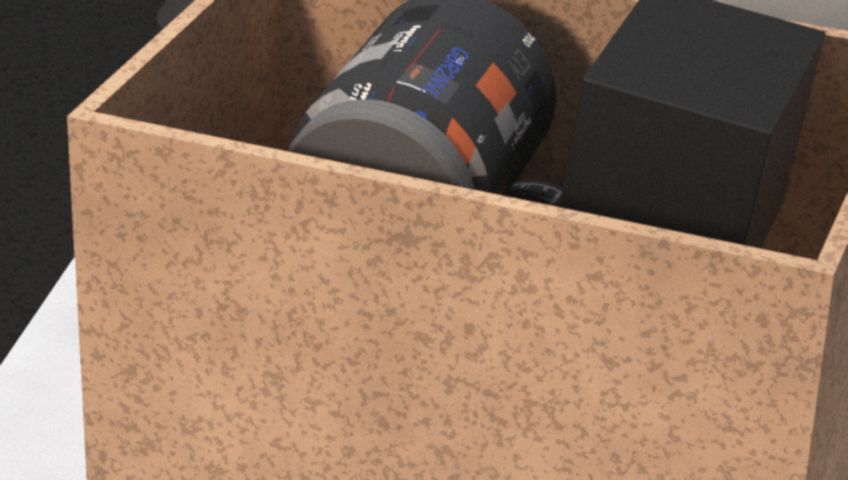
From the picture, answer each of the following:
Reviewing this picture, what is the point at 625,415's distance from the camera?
2.934ft

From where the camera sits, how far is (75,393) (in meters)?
1.15

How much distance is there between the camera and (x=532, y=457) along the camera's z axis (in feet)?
3.02

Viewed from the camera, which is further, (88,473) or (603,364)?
(88,473)

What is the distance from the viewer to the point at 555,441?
912mm

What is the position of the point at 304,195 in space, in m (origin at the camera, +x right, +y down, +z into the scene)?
(-0.045, -0.017, 0.898)

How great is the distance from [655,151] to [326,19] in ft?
0.75

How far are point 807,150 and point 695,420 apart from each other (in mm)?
193

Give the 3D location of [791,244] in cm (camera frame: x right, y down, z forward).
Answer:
(16.3, 0.2, 105.7)

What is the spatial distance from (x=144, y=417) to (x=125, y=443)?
1.8 centimetres

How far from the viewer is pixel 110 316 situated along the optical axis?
960 millimetres

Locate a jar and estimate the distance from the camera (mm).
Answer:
(438, 98), 942 mm

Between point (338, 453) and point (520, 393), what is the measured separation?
0.291 ft

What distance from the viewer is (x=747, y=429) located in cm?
87.8

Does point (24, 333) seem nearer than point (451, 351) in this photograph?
No

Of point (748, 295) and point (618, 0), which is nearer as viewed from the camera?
point (748, 295)

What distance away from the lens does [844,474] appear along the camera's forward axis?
101.0 centimetres

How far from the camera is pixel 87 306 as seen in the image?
37.88 inches
